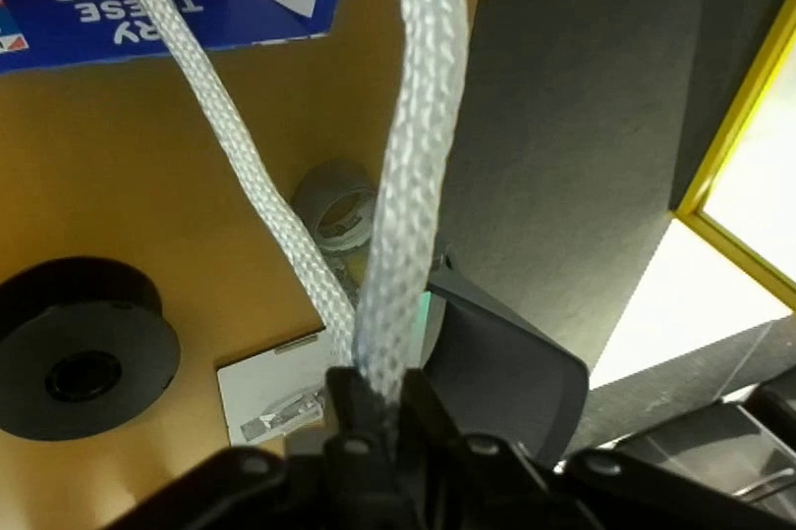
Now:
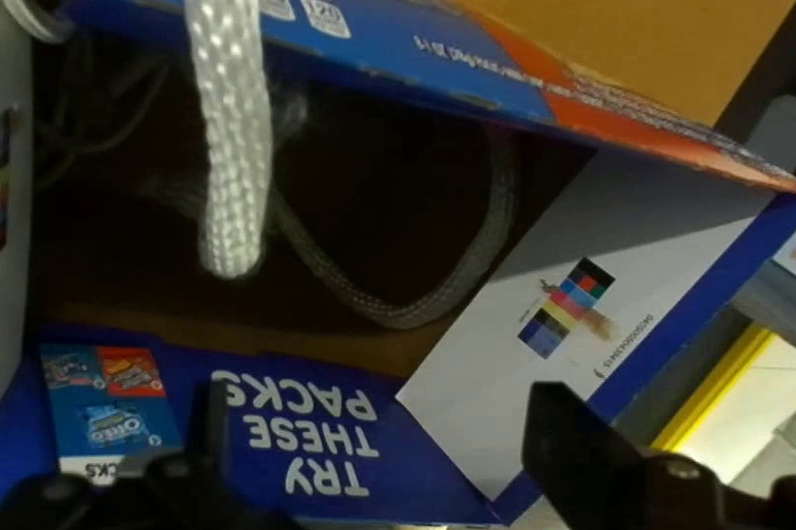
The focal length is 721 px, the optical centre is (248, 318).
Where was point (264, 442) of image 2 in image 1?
[94, 17]
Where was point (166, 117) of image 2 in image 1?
out of view
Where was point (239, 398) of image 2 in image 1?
out of view
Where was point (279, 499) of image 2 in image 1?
[107, 49]
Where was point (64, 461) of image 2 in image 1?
out of view
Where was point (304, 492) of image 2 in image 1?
[131, 41]
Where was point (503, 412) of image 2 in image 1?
out of view
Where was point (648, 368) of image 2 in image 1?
out of view
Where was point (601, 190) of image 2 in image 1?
out of view
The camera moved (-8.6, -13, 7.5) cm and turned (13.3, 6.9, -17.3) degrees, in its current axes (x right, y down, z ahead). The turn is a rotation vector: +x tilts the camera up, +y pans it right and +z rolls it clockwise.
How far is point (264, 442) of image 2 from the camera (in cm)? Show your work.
In image 1: (94, 17)
Lens distortion: small
With the camera's turn undone = (94, 17) rotated by (-13.3, -6.9, 17.3) degrees = (85, 150)
Parallax in y = 150 - 442 = -292 px
Pixels from centre = 150 - 318 = -168 px
Depth = (focal length * move down - pixels from centre * move ahead) / parallax = (721 * (-13) - (-168) * 7.5) / (-292) = (-9373 - (-1260)) / (-292) = -8113 / (-292) = 27.8 cm
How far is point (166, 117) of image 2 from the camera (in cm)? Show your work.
In image 1: out of view, so can't triangulate
Depth by eye ≈ 38.5 cm
